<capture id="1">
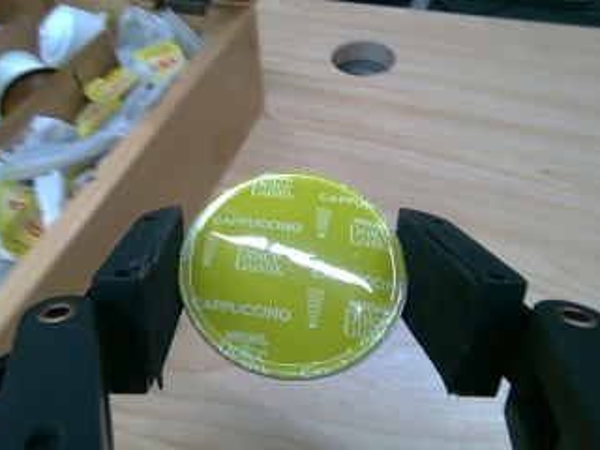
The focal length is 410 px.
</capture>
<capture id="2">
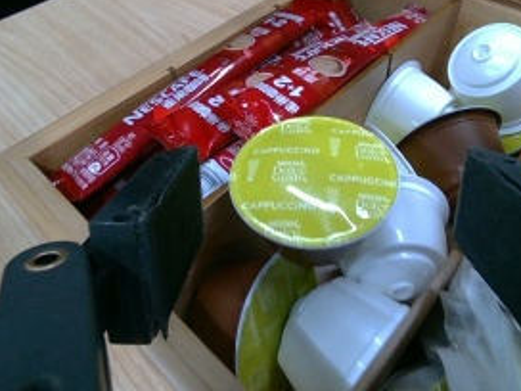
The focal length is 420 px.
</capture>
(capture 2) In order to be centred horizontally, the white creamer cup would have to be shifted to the left.
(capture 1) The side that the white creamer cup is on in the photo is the left.
